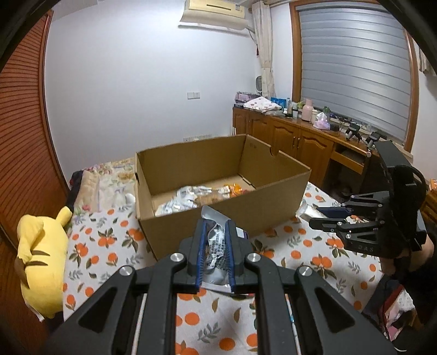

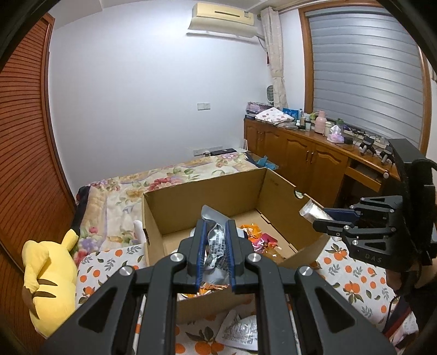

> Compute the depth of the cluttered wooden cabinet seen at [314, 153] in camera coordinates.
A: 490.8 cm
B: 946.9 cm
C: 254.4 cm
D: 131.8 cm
D
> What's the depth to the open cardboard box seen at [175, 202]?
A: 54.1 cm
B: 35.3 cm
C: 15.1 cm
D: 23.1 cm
B
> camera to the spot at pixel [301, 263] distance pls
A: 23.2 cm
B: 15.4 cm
A
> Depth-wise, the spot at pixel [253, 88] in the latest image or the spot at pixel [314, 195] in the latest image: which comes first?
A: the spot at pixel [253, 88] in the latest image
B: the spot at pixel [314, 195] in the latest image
B
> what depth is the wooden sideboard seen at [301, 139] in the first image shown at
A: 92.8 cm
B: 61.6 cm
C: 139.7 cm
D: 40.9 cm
C
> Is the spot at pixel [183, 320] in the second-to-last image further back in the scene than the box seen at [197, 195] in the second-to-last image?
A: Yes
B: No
B
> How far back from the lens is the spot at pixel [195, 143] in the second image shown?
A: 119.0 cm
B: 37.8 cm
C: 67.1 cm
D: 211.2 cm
D
